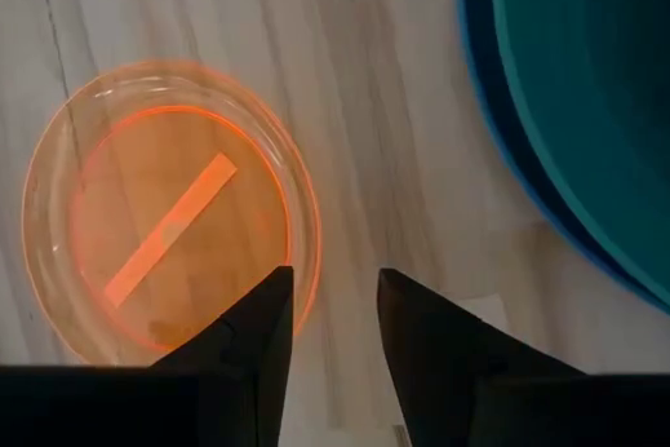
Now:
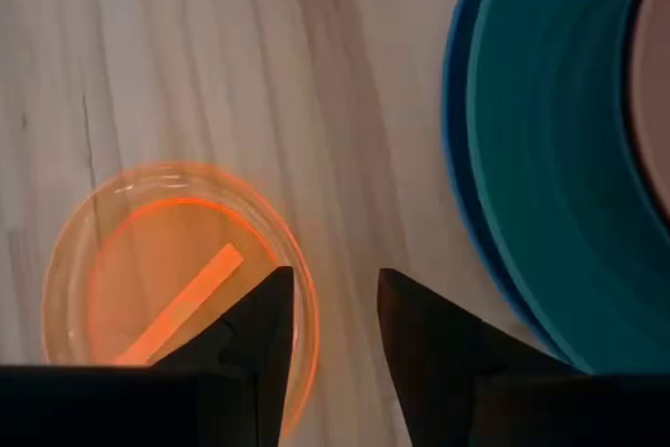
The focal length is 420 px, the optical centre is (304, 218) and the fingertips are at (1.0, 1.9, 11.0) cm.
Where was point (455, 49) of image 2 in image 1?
out of view
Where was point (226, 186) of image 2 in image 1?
[214, 86]
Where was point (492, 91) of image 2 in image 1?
out of view
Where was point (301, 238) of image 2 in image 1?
[300, 144]
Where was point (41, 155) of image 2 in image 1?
[6, 64]
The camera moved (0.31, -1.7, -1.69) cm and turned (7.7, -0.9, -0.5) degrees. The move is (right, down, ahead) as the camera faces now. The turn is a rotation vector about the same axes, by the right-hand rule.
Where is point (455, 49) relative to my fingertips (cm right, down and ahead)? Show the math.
Match in image 1: out of view, so can't triangulate
Depth by eye ≈ 15.1 cm
Right of the camera = (x − centre x) × depth / focal length = (455 − 304) × 15.1 / 420 = 5.4 cm
Down from the camera = (y − centre y) × depth / focal length = (49 − 218) × 15.1 / 420 = -6.1 cm
Offset = (right, down, depth) − fingertips = (5.4, -6.1, 15.1) − (1.0, 1.9, 11.0) = (4.4, -8.0, 4.1) cm
Between the fingers? no
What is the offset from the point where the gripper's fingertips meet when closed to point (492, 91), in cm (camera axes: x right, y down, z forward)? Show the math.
Match in image 1: out of view, so can't triangulate
Depth by eye ≈ 14.4 cm
Right of the camera = (x − centre x) × depth / focal length = (492 − 304) × 14.4 / 420 = 6.4 cm
Down from the camera = (y − centre y) × depth / focal length = (91 − 218) × 14.4 / 420 = -4.4 cm
Offset = (right, down, depth) − fingertips = (6.4, -4.4, 14.4) − (1.0, 1.9, 11.0) = (5.4, -6.3, 3.4) cm
Between the fingers? no
